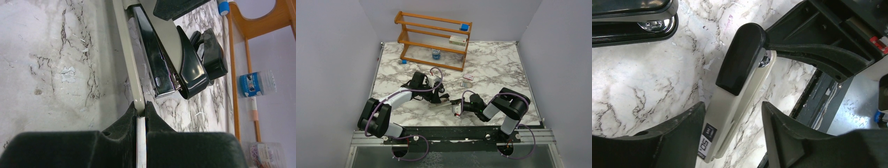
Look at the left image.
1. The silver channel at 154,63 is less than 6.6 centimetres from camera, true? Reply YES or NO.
NO
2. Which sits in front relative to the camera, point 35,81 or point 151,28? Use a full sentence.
Between point 151,28 and point 35,81, the nearer to the camera turns out to be point 35,81.
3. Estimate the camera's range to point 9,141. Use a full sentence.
The depth of point 9,141 is 9.5 centimetres.
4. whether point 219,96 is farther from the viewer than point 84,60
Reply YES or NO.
YES
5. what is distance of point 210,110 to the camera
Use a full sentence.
Looking through the camera, point 210,110 is about 29.5 centimetres away.
